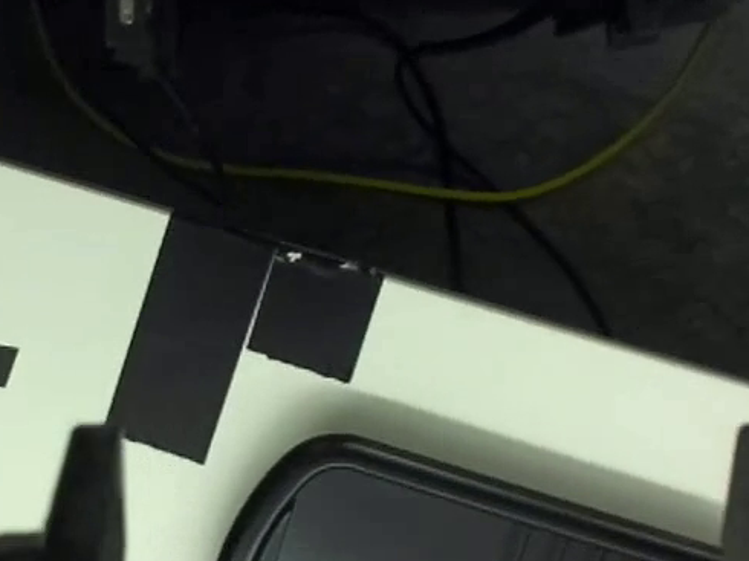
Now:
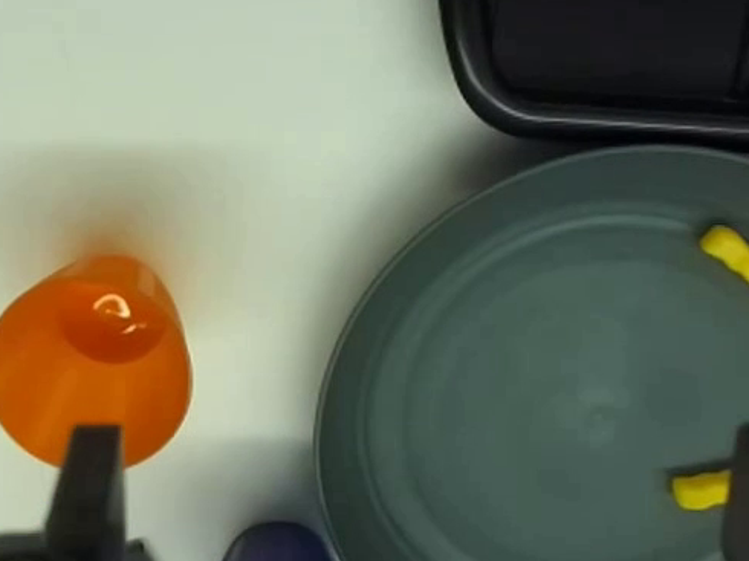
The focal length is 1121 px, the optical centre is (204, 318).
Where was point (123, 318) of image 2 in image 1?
out of view
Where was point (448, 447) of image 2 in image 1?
out of view
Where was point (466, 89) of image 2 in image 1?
out of view
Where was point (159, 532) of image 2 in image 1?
out of view
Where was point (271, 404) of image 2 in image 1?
out of view
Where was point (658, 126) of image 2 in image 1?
out of view
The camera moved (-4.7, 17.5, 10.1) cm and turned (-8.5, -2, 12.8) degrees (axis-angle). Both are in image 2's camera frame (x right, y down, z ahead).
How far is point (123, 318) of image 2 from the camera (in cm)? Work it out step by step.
In image 1: out of view, so can't triangulate
Depth by eye ≈ 49.0 cm
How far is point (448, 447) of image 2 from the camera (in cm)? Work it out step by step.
In image 1: out of view, so can't triangulate
Depth by eye ≈ 49.8 cm
